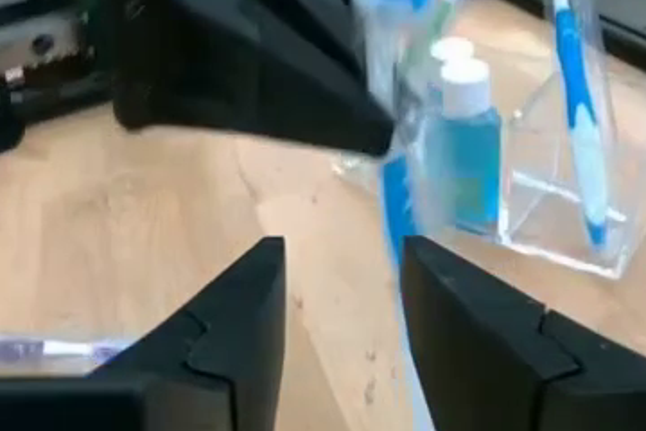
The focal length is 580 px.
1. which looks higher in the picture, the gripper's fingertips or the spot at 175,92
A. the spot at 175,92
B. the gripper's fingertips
A.
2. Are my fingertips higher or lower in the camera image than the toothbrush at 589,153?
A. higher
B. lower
B.
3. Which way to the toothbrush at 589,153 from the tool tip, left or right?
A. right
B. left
A.
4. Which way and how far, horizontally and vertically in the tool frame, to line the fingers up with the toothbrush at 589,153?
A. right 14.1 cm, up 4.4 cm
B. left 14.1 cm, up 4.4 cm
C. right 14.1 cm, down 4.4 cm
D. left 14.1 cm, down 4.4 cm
C.
